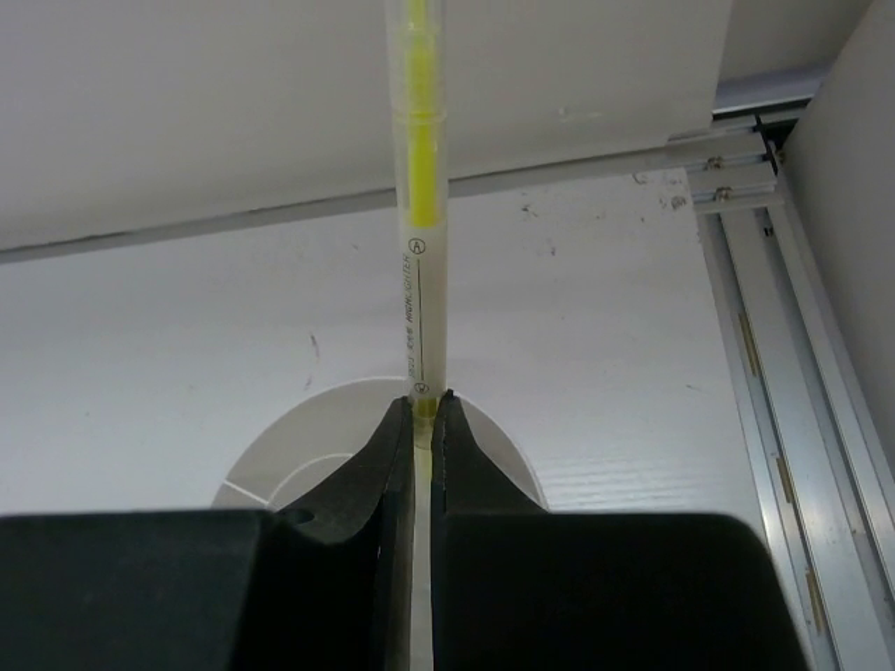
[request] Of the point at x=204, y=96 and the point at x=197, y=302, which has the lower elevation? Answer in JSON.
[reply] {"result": "point at x=197, y=302"}
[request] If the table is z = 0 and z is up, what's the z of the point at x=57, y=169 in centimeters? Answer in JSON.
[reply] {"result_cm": 7.0}
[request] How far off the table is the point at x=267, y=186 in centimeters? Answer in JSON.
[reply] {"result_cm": 1.5}
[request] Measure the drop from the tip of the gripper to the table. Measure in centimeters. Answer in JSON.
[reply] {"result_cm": 16.9}
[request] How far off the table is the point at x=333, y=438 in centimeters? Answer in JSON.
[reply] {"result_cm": 7.6}
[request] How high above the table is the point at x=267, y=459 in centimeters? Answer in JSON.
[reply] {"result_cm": 8.6}
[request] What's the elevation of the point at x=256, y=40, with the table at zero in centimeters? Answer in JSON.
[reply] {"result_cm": 13.4}
